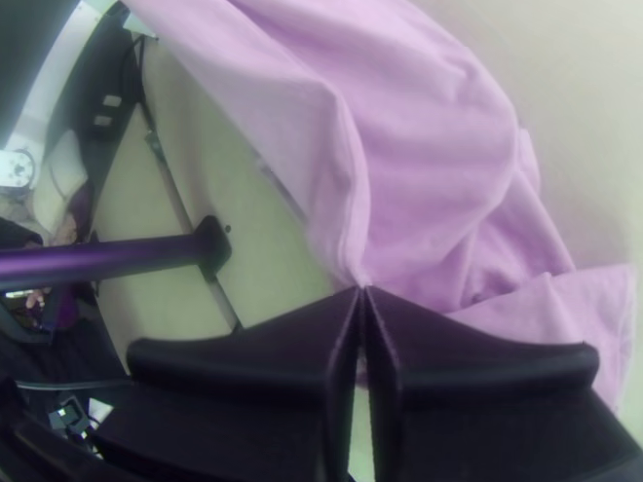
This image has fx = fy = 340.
- farther item, the spot at (199, 271) vs the spot at (626, 75): spot at (199, 271)
- d(the spot at (421, 59), the t-shirt located at (423, 161)) (millimeters): 50
- est. distance the spot at (199, 271) to the spot at (111, 250) (millimeters): 116
- the spot at (571, 32) distance to camera (millimeters): 126
- distance camera to the t-shirt located at (423, 161) (millimeters): 139
- depth offset the spot at (111, 250) relative to the spot at (424, 67) (millimeters): 81
- the spot at (612, 116) camera depth (millimeters): 123
